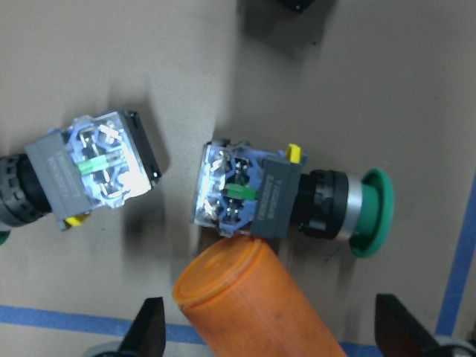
In this wrist-cam shot, should you move up or down to point straight at the green cap at (375, 217)?
up

Camera frame question: should the TCP go up or down to point at the orange cylinder at (240, 297)?
up

distance left right from fingers to the orange cylinder at (240, 297) (cm)? Just the number. Count right as positive.
-1.2

What's the camera's distance to the orange cylinder at (240, 297) (cm)? Just the number.
13.1

